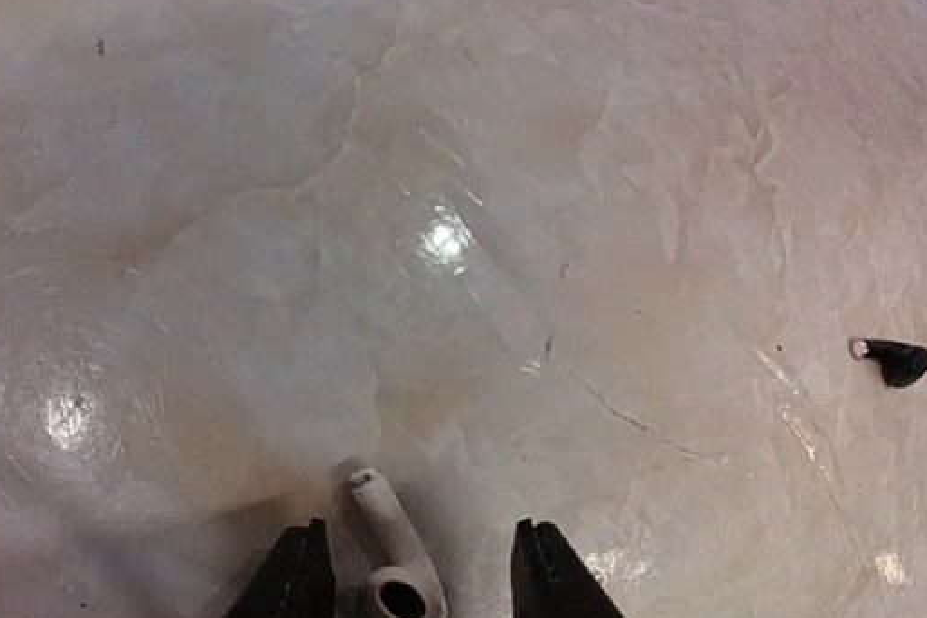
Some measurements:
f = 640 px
Lining the jaws up with the white earbud seen at (396, 579) requires a translation of 0.4 cm to the left and 0.4 cm down.
Measured from the fingertips, the black earbud seen at (895, 362) is 16.7 cm away.
The camera depth at the white earbud seen at (396, 579) is 9.3 cm.
